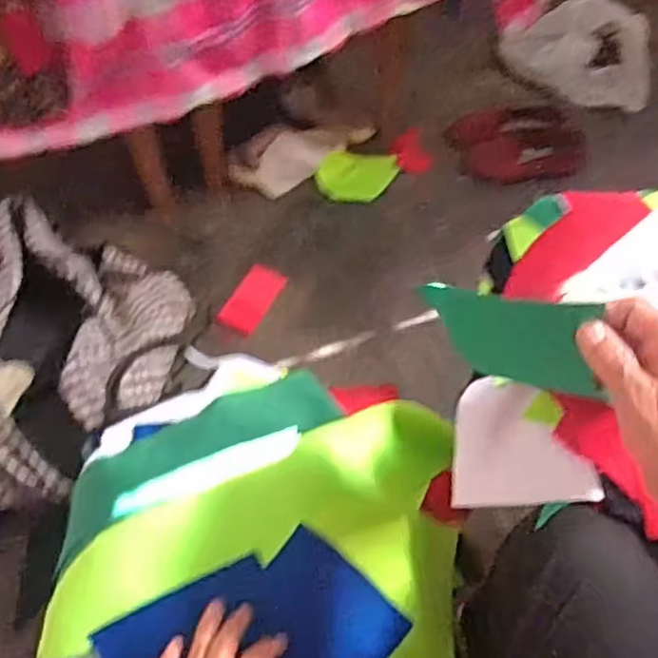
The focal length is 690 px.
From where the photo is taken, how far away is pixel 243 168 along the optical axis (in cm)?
128.4

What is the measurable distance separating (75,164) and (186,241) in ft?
0.754

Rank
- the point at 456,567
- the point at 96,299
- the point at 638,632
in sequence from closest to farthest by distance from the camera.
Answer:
the point at 638,632, the point at 456,567, the point at 96,299

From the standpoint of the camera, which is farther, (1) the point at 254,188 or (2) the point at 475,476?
(1) the point at 254,188

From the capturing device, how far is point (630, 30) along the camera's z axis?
1481mm

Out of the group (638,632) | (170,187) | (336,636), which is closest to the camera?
(638,632)

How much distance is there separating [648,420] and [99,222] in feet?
3.383

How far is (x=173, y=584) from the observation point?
1.924 ft

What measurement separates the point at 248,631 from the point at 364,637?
0.097 meters

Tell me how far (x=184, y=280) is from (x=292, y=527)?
2.106 feet

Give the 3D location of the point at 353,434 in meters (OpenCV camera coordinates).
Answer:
(0.023, 0.098, 0.643)

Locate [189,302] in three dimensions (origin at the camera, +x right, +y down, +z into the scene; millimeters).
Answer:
(-222, -42, 1103)

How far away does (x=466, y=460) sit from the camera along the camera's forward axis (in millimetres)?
580

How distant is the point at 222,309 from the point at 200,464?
532 mm

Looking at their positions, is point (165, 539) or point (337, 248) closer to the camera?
point (165, 539)

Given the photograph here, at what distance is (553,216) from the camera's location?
67.4cm

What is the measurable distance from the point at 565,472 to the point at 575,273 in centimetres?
19.0

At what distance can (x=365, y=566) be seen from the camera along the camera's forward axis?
1.963ft

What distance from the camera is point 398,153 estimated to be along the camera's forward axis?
1373 mm

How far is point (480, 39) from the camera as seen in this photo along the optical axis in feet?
4.797

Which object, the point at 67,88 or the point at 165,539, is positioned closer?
the point at 165,539

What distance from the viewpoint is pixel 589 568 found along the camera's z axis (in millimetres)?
510

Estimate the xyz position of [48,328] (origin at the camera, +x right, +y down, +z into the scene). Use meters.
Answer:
(-0.457, -0.001, 1.127)
